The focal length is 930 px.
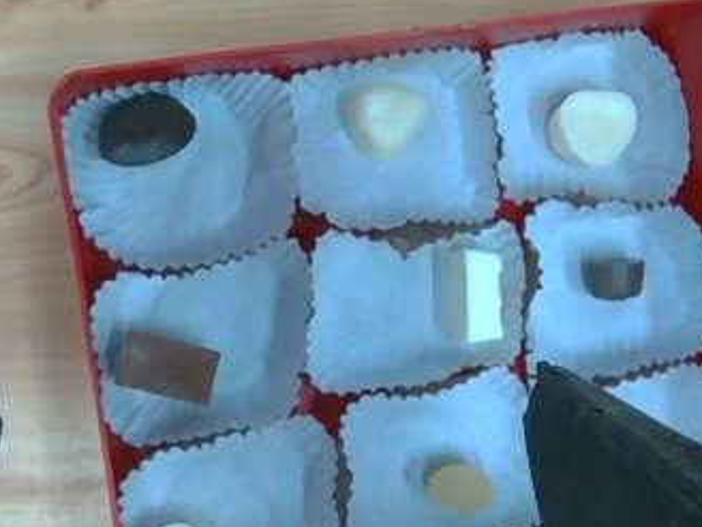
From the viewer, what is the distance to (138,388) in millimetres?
336

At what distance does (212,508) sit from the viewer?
1.098ft

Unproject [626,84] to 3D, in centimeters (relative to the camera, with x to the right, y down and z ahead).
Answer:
(10.9, -7.1, 38.1)

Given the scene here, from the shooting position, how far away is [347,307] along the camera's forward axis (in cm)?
34.9

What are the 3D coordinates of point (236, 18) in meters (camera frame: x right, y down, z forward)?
(-0.047, -0.098, 0.368)

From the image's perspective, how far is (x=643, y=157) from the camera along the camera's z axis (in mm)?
383

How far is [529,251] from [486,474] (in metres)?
0.088

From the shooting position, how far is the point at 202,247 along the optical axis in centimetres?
33.6

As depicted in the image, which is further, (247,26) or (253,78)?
(247,26)

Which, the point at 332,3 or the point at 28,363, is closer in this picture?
the point at 28,363

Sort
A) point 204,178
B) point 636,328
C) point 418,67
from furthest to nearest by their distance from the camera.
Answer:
point 636,328
point 418,67
point 204,178

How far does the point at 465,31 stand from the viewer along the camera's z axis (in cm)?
34.2

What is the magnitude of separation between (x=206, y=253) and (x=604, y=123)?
166 millimetres

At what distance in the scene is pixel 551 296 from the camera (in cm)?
37.9

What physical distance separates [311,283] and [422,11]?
0.126 meters

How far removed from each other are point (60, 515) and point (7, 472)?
26 millimetres

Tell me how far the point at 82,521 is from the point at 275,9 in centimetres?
21.5

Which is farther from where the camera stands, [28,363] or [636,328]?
[636,328]

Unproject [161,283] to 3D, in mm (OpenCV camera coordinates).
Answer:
(-71, 7, 338)

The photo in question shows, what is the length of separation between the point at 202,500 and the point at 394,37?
0.181 metres

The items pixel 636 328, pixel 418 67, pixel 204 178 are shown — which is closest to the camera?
pixel 204 178

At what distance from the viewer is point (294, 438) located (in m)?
0.343

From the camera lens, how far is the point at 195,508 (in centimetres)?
33.4
